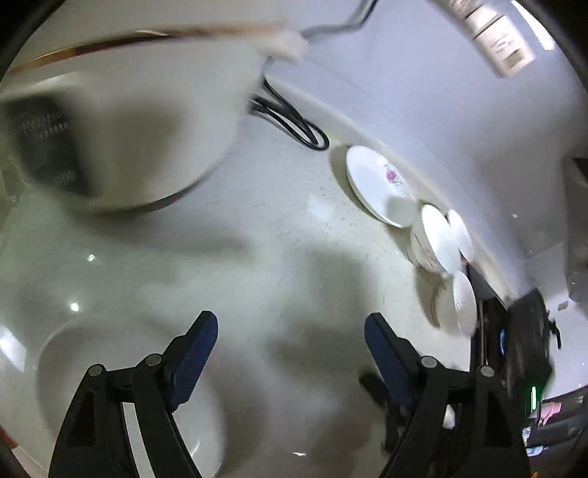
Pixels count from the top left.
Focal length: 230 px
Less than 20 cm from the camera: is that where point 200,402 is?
yes
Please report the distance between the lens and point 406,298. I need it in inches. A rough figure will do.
around 11 in
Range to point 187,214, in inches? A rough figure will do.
around 7 in
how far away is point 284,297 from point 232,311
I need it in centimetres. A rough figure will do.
around 5 cm
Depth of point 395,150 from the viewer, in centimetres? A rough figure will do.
around 30 cm
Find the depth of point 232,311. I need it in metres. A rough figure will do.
around 0.17 m
